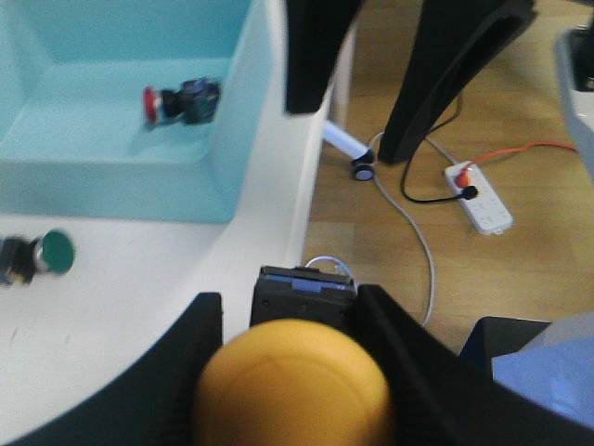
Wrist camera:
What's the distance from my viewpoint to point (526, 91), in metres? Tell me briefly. The camera sees point (526, 91) at a depth of 1.388 m.
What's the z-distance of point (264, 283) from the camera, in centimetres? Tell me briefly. Point (264, 283) has a depth from the camera of 12.5 cm.
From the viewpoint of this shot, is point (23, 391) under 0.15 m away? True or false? False
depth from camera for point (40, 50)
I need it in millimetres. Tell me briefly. The depth of point (40, 50) is 558 mm.
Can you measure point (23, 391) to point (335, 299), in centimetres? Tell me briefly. Point (23, 391) and point (335, 299) are 34.7 cm apart.
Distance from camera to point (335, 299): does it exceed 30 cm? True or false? False
